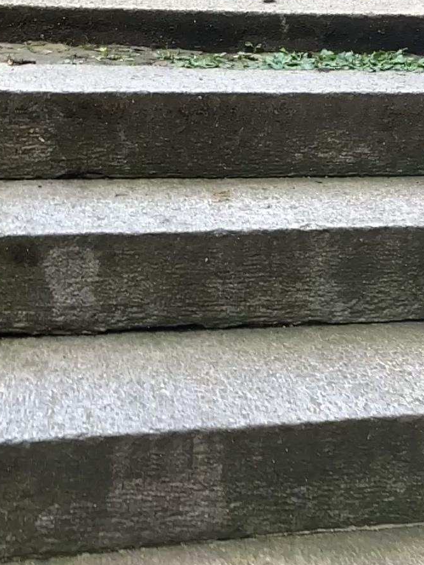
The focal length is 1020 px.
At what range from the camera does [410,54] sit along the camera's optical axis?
7.41ft

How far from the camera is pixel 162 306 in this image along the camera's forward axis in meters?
1.66

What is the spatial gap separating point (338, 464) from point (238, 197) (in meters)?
0.55

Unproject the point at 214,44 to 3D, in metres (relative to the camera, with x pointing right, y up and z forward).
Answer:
(0.01, 0.56, 2.39)

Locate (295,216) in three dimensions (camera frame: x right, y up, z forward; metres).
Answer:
(0.14, 0.11, 1.70)

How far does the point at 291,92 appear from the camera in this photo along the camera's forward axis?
1932 millimetres

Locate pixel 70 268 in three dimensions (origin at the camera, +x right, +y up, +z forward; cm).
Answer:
(-22, 2, 163)

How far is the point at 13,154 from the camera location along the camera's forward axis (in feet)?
6.14

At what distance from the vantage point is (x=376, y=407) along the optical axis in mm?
1443

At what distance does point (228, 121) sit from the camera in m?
1.92

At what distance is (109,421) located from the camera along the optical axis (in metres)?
1.39

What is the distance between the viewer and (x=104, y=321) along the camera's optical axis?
165cm

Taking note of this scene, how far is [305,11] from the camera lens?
2.54 metres
